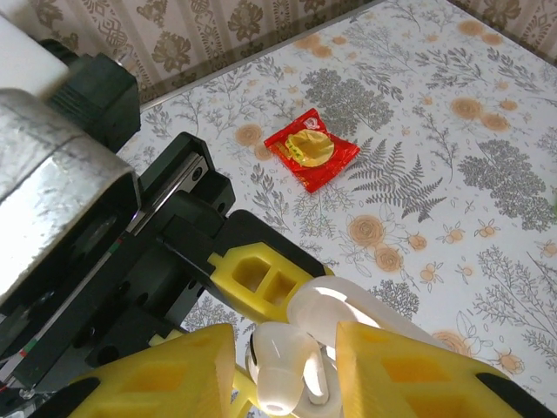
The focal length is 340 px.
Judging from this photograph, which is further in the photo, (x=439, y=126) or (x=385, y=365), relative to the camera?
(x=439, y=126)

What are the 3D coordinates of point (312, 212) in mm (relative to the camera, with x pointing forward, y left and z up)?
(415, -39, -5)

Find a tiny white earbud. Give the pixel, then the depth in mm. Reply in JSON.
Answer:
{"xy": [277, 354], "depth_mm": 94}

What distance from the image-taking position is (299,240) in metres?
0.400

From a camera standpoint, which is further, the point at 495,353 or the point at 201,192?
the point at 495,353

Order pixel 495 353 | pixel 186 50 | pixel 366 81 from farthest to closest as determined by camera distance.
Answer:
pixel 186 50
pixel 366 81
pixel 495 353

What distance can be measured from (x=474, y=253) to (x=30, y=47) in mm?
408

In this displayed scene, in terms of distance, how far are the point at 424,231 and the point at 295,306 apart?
333mm

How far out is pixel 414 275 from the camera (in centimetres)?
36.4

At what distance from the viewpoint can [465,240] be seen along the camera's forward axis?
0.377m

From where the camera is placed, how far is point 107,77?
0.213 ft

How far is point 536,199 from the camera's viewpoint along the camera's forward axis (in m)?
0.391

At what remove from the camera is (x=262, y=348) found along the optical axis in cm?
9.4

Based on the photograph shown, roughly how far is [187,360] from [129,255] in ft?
0.155

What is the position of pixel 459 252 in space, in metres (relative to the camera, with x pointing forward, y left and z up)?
(0.371, -0.196, -0.049)

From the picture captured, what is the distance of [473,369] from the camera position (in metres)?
0.064

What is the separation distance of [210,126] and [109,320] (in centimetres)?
43.6

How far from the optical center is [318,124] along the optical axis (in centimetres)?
46.0
